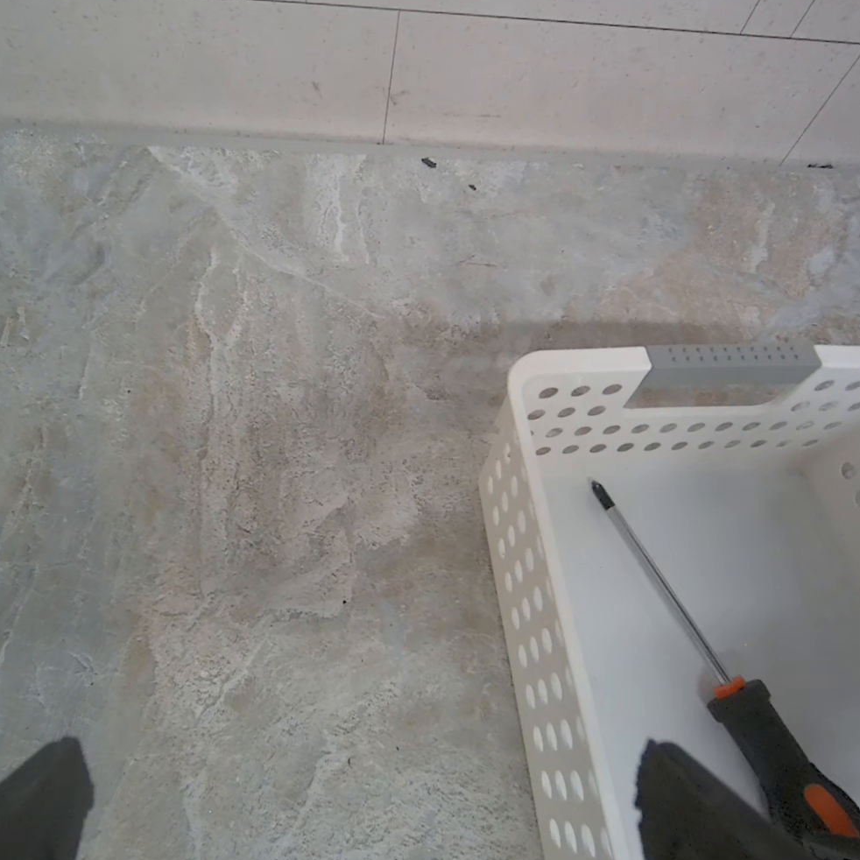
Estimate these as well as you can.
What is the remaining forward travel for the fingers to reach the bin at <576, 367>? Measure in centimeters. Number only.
15.1
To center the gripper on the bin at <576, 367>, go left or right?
right
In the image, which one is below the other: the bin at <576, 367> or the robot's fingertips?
the robot's fingertips
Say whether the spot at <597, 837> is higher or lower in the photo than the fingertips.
lower
